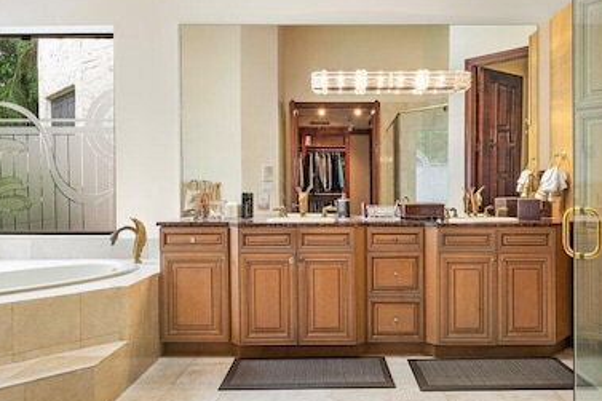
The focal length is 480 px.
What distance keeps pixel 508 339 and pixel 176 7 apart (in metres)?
3.51

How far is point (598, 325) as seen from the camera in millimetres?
2036

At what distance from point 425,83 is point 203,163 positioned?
186 centimetres

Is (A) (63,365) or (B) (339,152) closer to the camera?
(A) (63,365)

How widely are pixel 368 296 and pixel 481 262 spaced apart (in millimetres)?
827

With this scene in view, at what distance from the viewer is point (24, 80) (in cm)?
412

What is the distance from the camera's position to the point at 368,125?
3.83 meters

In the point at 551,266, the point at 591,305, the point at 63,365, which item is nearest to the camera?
the point at 591,305

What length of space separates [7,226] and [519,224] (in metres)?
3.95

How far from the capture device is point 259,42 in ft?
12.6

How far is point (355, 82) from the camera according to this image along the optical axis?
3789mm

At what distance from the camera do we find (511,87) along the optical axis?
3.70 metres

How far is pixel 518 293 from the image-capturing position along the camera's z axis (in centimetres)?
326

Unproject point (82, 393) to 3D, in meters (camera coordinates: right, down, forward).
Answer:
(-1.10, 0.99, 2.60)

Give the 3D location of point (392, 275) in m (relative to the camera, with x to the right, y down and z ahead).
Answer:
(0.66, 0.53, 3.39)

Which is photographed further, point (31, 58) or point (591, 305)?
point (31, 58)

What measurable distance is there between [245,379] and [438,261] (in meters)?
1.49

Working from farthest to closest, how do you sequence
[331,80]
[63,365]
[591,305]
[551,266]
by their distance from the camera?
[331,80] → [551,266] → [63,365] → [591,305]

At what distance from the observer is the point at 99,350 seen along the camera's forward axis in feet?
9.41

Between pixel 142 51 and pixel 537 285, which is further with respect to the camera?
pixel 142 51

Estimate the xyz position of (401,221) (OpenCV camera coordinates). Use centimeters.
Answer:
(73, 15, 342)

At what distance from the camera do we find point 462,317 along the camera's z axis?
3.29 metres

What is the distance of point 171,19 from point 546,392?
371 cm
